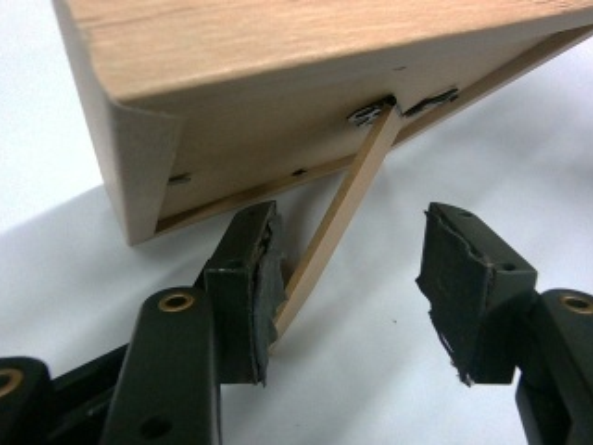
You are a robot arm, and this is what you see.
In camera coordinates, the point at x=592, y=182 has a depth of 21.6 cm.
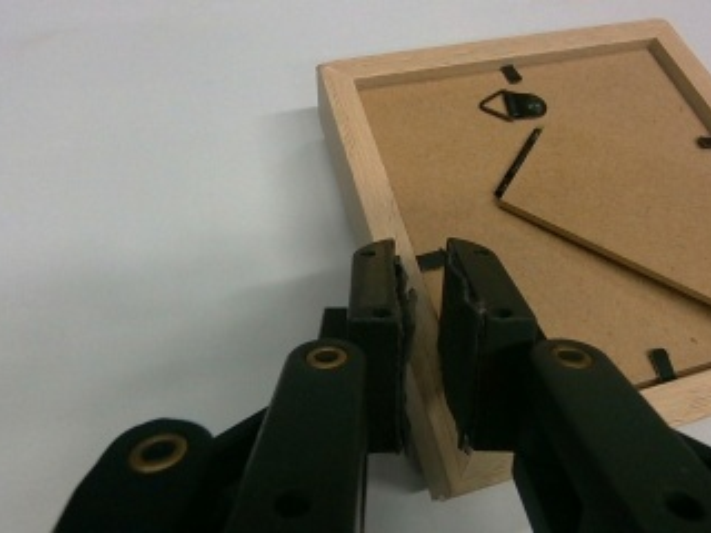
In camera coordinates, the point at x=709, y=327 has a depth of 10.0 cm.
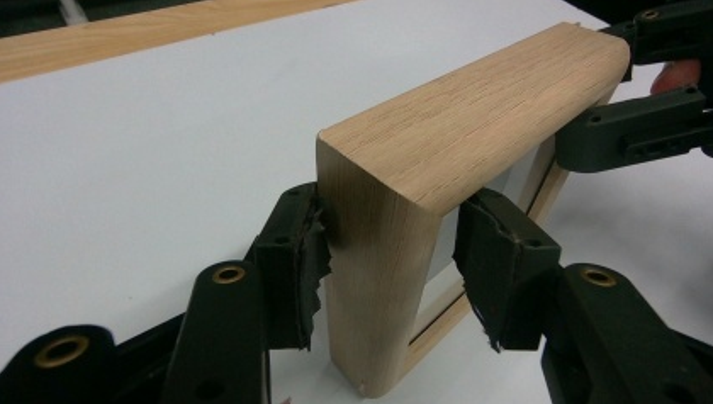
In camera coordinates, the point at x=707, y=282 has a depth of 22.1 cm.
